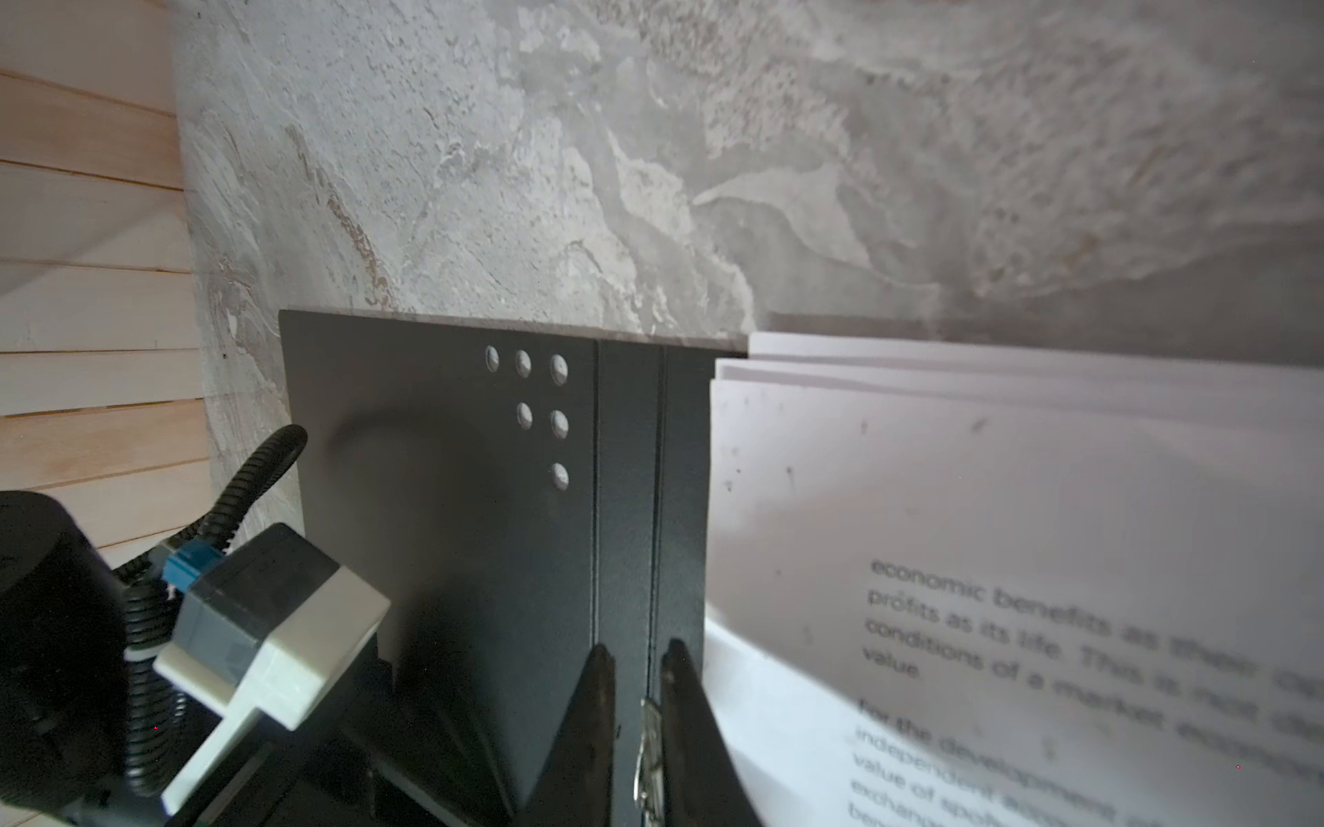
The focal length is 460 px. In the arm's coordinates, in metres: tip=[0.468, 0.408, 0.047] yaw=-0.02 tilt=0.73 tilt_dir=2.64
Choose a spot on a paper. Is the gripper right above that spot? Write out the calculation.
Paper: at (1018, 604)
Where the gripper would land: (690, 612)
Offset right in the image ≈ 0.060 m
Offset up in the image ≈ 0.023 m
Image right, in the arm's axes = (cos(yaw), sin(yaw)) = (cos(-0.02), sin(-0.02)) = (1.000, -0.020)
Image up, in the arm's axes = (-sin(yaw), cos(yaw)) = (0.020, 1.000)
Move = offset right * image right + offset up * image up = 0.060 * (1.000, -0.020) + 0.023 * (0.020, 1.000) = (0.060, 0.022) m
Goal = tip + move = (0.468, 0.408) + (0.060, 0.022) = (0.528, 0.430) m
Length of the move = sqrt(0.060^2 + 0.022^2) = 0.064 m
Lined up (within 0.02 m)? 0.064 >= 0.02, so no
